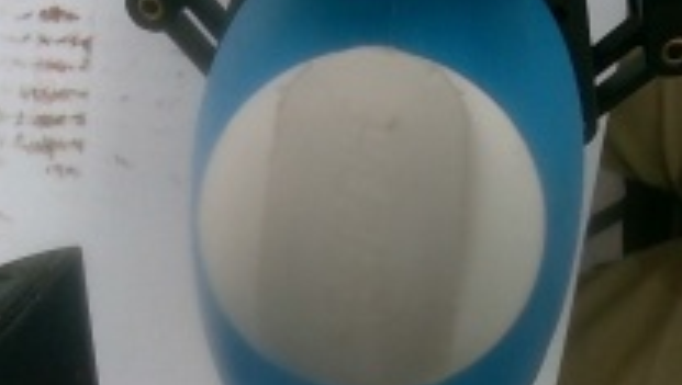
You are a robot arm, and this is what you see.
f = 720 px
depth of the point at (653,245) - 20.3 in.
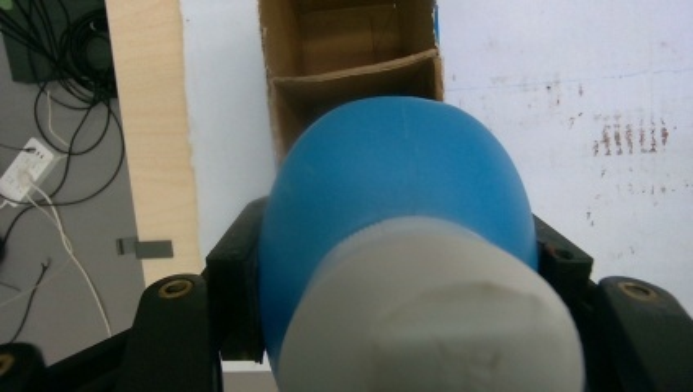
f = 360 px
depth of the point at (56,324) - 46.3 in.
